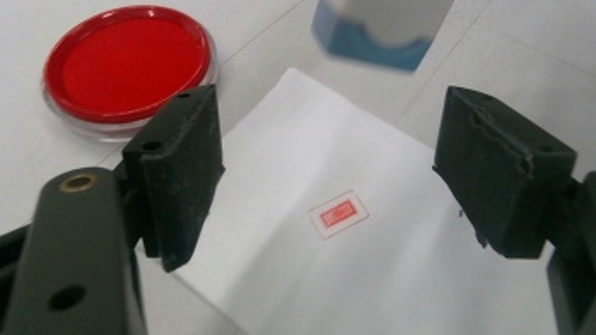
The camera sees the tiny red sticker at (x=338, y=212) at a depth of 14.9 centimeters.
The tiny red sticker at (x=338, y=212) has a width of 1.2 centimeters.
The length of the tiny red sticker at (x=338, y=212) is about 2.1 centimeters.
